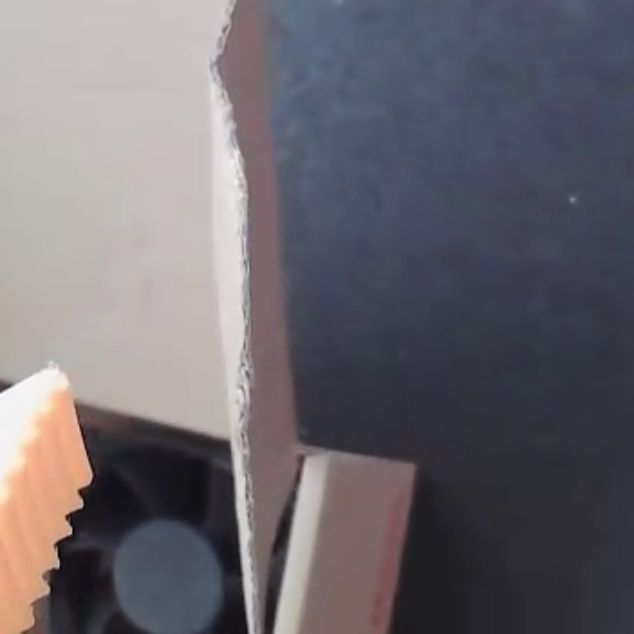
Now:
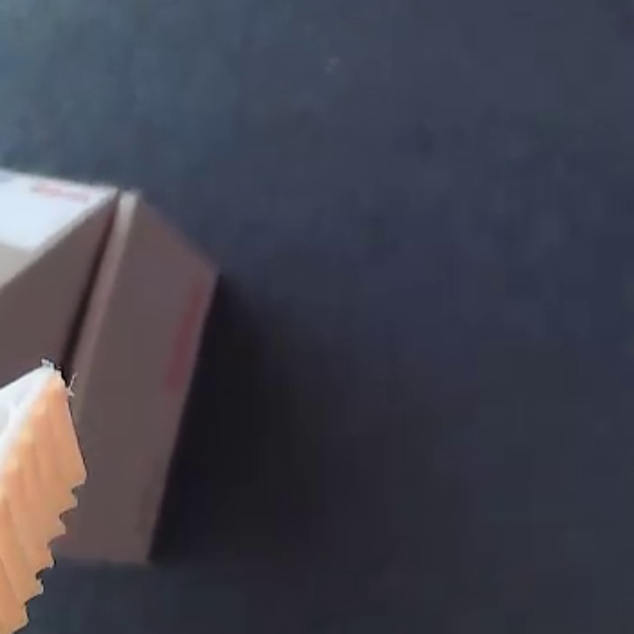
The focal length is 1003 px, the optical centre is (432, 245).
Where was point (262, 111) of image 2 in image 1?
[483, 258]
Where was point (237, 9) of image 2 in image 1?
[442, 106]
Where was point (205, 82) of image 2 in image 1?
[403, 208]
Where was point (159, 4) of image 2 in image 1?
[335, 88]
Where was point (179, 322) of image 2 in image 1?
[383, 560]
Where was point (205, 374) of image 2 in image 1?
[409, 601]
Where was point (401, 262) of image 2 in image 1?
out of view
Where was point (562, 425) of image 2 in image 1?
out of view
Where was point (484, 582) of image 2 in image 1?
out of view
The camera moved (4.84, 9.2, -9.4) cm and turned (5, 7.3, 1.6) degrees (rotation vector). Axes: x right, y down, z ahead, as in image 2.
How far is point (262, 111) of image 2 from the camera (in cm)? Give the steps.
Match in image 1: (483, 258)
Lens distortion: small
With the camera's turn undone = (483, 258) rotated by (-5, -7.3, -1.6) degrees = (356, 346)
Disparity in y = 346 - 111 = 235 px
Pixels from centre = 346 - 245 = 101 px
Depth = (focal length * move down - pixels from centre * move ahead) / disparity = (1003 * 9.2 - 101 * (-9.4)) / 235 = (9227.6 - (-949.4)) / 235 = 10177 / 235 = 43.3 cm
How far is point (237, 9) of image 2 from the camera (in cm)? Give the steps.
Match in image 1: (442, 106)
Lens distortion: too large to triangulate
Estimated depth ~ 44.7 cm
